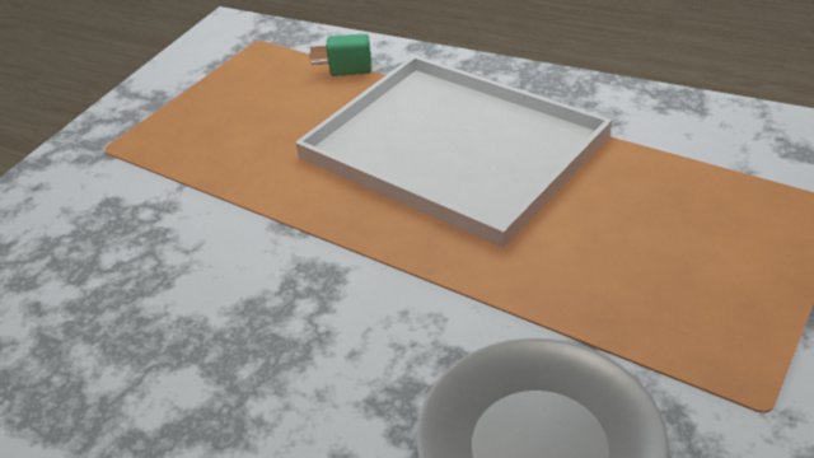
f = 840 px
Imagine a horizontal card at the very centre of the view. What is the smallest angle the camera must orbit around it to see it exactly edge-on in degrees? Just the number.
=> 41
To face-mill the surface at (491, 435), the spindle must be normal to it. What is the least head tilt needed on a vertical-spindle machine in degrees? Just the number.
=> 0
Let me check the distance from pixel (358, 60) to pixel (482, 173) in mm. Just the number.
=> 201
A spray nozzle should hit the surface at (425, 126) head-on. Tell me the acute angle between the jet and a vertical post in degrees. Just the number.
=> 0
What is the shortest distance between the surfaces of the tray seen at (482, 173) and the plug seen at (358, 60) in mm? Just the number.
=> 31
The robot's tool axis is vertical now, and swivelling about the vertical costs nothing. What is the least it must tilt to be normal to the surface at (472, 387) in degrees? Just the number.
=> 23
